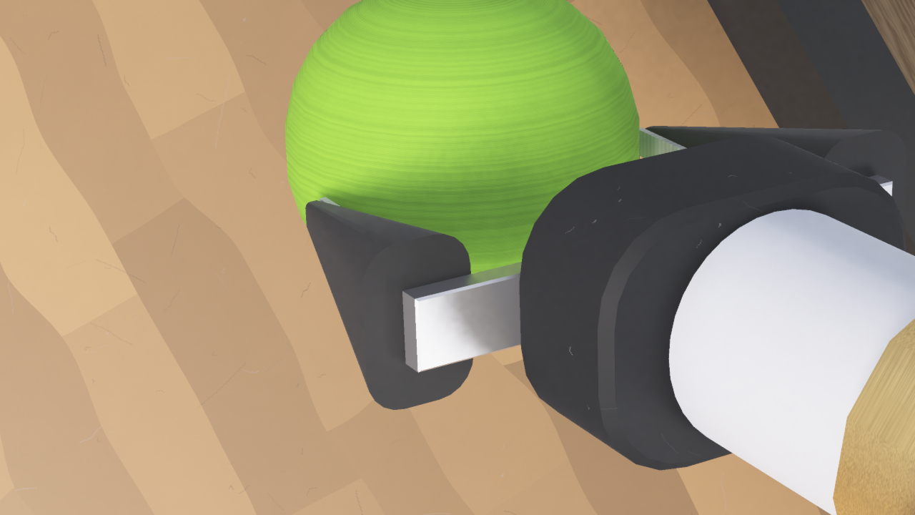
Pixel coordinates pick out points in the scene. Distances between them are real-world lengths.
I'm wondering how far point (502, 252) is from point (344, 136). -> Approximately 0.043 m
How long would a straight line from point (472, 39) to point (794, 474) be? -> Approximately 0.141 m
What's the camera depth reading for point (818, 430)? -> Approximately 0.413 m
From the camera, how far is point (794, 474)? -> Approximately 0.426 m
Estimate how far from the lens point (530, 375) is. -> Approximately 0.475 m
